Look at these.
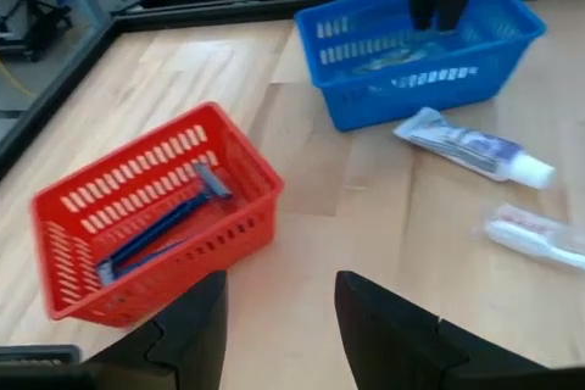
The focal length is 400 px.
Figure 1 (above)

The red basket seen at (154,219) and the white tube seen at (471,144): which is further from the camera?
The red basket

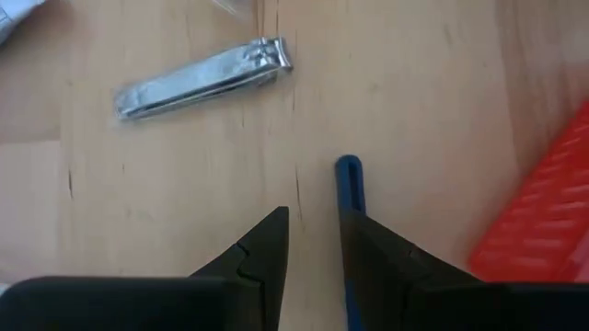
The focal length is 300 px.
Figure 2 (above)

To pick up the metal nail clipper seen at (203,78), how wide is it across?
Approx. 1.5cm

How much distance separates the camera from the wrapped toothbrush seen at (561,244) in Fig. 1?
Approx. 22.0cm

